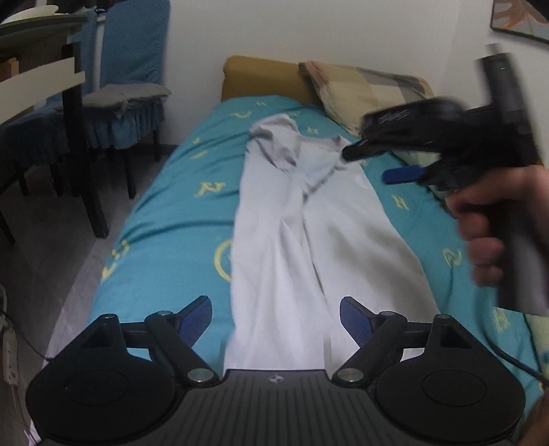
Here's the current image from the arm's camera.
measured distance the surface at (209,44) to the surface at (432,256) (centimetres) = 122.6
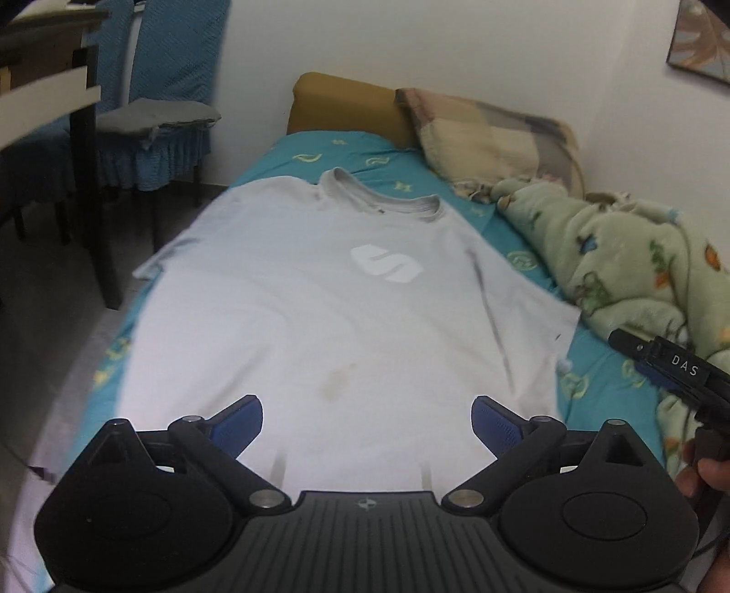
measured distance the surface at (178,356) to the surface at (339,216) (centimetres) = 35.5
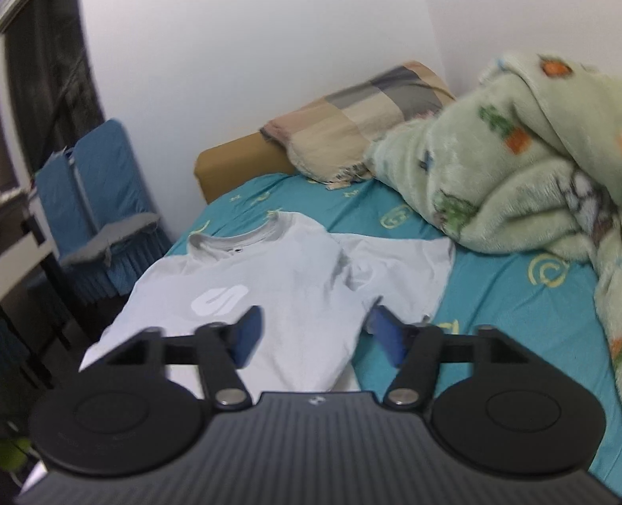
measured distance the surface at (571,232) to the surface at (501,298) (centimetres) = 14.2
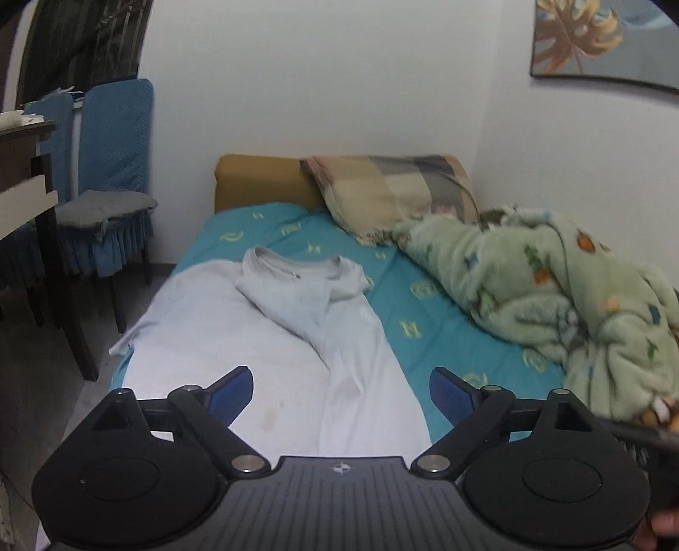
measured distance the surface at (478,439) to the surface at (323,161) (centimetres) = 109.7
